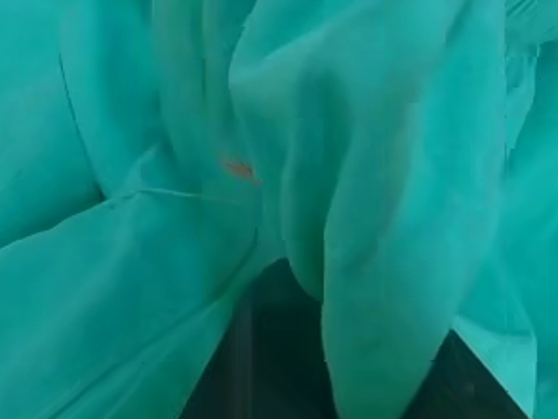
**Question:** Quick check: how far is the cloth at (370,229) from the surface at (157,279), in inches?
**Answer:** 2.4

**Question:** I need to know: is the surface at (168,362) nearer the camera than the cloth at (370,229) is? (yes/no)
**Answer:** no

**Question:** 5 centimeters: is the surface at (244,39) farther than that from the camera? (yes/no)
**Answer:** yes

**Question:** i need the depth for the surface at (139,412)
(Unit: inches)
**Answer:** 4.0

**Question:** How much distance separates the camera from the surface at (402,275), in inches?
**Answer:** 2.4

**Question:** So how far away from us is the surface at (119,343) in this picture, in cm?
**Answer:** 11.0

